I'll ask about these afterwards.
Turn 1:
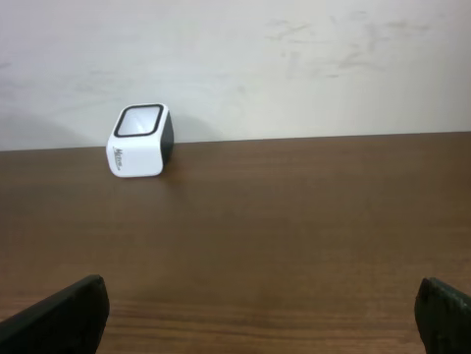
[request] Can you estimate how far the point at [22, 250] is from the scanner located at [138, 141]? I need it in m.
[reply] 0.212 metres
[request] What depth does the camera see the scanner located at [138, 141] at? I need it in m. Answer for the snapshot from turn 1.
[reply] 0.519 metres
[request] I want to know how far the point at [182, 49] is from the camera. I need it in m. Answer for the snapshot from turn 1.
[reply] 0.566 metres
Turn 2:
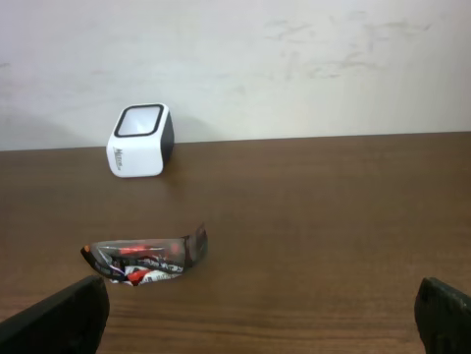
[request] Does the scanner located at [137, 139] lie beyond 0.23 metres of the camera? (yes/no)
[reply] yes
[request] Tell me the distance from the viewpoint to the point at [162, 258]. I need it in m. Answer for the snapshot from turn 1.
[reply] 0.365 metres
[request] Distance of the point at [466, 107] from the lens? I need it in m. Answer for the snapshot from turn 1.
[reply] 0.539 metres
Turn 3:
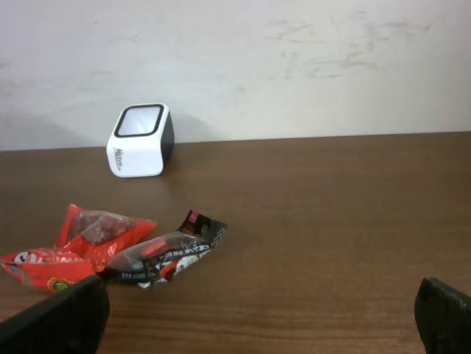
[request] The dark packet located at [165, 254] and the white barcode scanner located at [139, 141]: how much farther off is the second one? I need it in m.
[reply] 0.192 metres
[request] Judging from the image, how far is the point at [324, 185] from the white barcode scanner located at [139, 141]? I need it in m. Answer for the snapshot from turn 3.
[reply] 0.297 metres
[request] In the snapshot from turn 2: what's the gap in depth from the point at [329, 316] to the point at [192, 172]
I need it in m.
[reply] 0.267 metres
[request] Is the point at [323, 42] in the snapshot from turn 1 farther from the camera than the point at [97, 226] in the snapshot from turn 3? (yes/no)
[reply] yes
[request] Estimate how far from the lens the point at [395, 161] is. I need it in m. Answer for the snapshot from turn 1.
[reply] 0.491 metres
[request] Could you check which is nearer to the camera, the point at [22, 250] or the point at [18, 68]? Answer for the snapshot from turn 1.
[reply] the point at [22, 250]
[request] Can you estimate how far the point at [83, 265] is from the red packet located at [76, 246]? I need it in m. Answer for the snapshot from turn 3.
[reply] 0.037 metres
